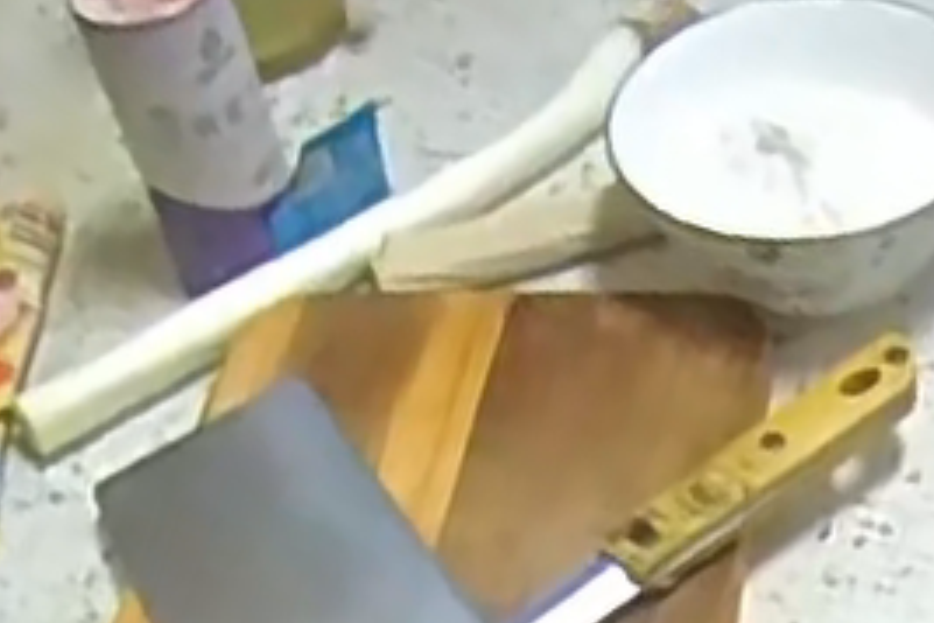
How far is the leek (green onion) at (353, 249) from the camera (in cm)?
76.6
